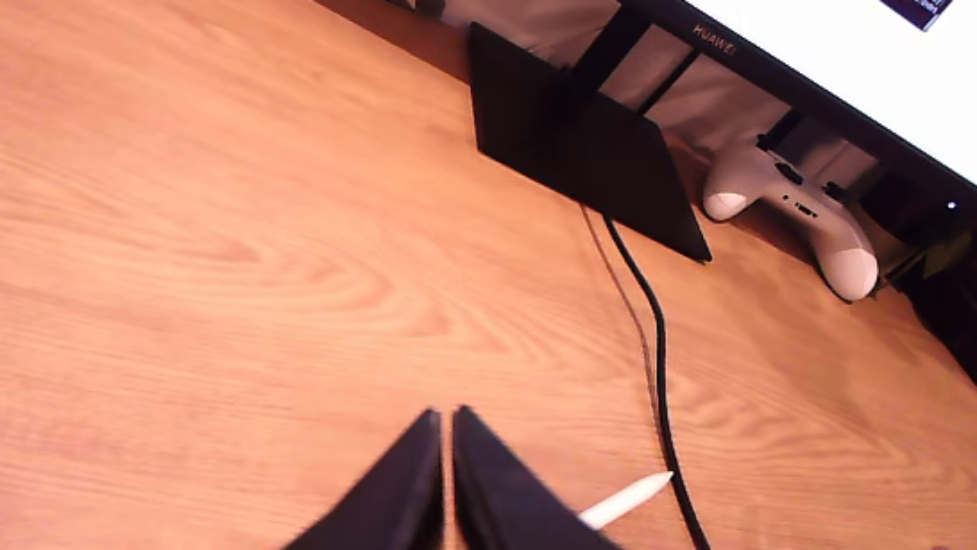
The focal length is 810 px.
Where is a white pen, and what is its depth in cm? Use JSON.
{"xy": [630, 497], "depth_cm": 33.1}
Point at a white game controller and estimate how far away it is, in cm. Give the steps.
Location: (747, 174)
Edge pixels: (712, 167), (877, 268)
Apparent size = sqrt((877 - 712)**2 + (268 - 167)**2) = 193 px
Real size ~ 15.1 cm
Depth = focal length * real size / apparent size = 810 * 15.1 / 193 = 63.4 cm
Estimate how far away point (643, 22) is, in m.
0.581
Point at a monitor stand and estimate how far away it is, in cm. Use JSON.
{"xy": [543, 120], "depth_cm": 56.8}
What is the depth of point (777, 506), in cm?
39.3
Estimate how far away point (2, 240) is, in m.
0.262
